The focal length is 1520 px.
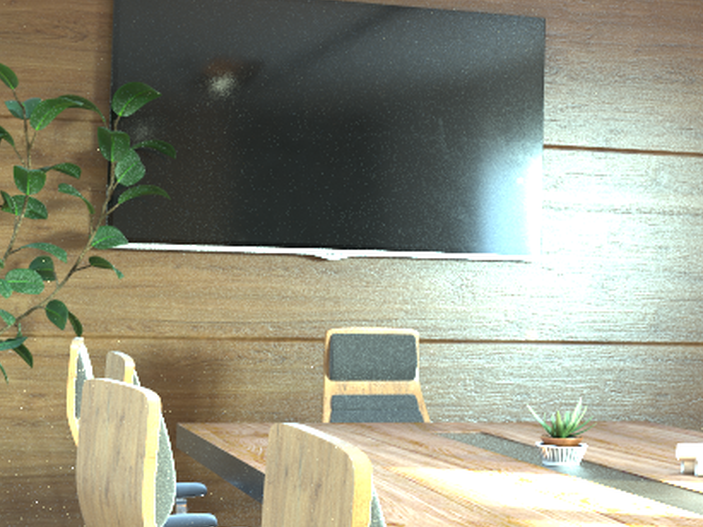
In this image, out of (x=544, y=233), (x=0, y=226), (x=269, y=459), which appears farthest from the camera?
(x=544, y=233)

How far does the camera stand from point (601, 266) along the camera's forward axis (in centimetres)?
728

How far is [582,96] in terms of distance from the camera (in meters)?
7.26

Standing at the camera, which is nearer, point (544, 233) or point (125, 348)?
point (125, 348)

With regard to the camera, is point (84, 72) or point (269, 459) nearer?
point (269, 459)

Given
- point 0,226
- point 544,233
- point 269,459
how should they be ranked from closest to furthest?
point 269,459 → point 0,226 → point 544,233

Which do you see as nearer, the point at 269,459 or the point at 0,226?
the point at 269,459

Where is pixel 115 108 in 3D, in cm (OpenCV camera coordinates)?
(-99, -65, 640)

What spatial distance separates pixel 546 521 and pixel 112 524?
114cm

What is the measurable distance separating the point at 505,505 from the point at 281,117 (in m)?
3.62

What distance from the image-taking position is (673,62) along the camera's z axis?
7395 mm

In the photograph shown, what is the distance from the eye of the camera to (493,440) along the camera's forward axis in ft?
16.2

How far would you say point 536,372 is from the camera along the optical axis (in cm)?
718

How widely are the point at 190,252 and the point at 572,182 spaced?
1.87m

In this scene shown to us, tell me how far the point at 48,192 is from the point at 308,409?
1503 mm

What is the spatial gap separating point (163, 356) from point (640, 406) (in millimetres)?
2327

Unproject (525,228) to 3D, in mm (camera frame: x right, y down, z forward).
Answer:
(822, -166, 7103)

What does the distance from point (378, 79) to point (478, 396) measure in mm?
1546

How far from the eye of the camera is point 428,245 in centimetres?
697

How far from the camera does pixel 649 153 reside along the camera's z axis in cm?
736

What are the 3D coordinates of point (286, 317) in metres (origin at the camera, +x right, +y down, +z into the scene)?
(-0.29, 0.24, 6.86)

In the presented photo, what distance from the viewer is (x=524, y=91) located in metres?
7.11

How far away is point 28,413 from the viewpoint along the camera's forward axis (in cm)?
655
